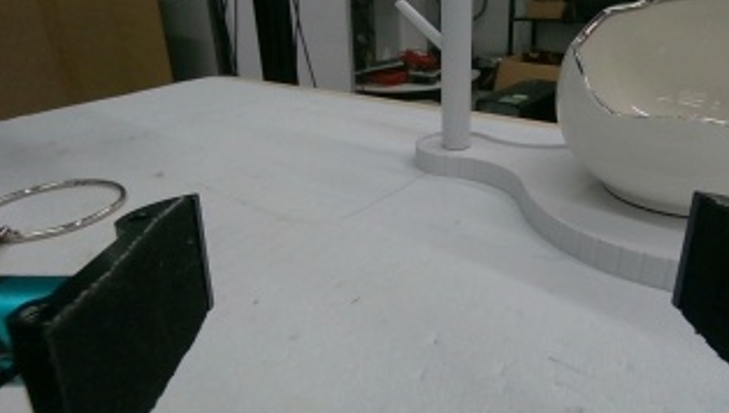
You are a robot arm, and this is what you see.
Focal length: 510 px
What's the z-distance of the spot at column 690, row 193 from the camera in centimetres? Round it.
22
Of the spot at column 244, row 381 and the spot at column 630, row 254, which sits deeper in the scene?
spot at column 630, row 254
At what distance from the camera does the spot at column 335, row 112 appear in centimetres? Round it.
51
